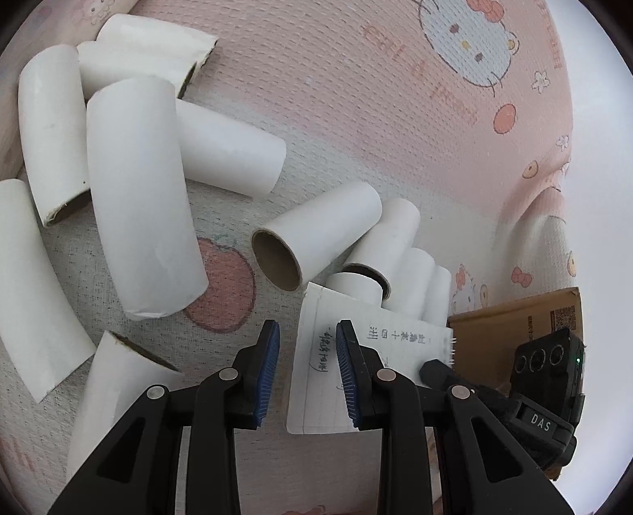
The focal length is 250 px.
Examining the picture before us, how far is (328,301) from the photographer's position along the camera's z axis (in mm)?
128

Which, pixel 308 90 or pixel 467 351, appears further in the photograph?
pixel 467 351

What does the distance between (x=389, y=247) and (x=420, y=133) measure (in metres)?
0.155

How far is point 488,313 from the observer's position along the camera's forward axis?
26.6 cm

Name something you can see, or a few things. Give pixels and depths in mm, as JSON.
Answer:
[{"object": "pink bedsheet", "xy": [398, 116], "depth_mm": 221}, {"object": "notebook", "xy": [394, 338], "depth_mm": 152}, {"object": "cardboard box", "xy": [515, 330], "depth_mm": 225}]

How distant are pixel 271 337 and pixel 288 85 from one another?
0.674 ft

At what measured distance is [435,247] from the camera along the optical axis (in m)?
0.311

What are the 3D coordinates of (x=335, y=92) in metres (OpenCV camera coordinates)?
(0.017, -0.150, 0.191)

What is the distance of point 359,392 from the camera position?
0.070 m

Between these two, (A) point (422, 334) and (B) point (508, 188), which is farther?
(B) point (508, 188)

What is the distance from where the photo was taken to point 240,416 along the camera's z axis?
59 millimetres

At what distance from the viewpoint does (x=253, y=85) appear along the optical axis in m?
0.169

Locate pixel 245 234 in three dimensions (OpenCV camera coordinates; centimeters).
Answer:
(-4.4, -1.4, 15.1)

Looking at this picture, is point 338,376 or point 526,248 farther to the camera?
point 526,248

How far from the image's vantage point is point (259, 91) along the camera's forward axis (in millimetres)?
171

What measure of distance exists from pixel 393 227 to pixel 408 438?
175mm

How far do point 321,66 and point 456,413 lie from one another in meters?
0.253

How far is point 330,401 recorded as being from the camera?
0.390 feet
